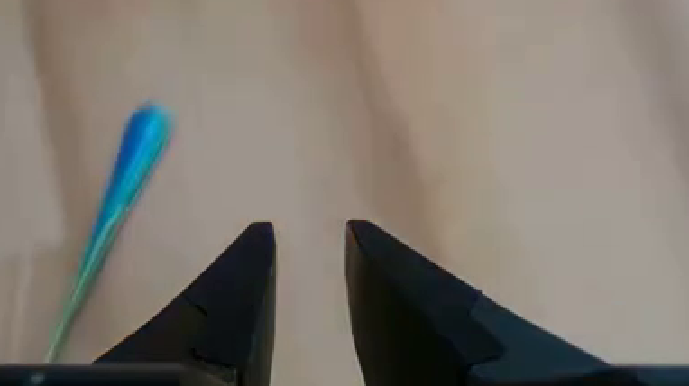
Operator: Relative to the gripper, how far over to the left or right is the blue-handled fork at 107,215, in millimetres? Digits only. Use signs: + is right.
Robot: -71
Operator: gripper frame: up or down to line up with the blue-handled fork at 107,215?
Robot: down
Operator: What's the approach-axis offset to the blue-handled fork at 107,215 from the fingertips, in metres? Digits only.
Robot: 0.107
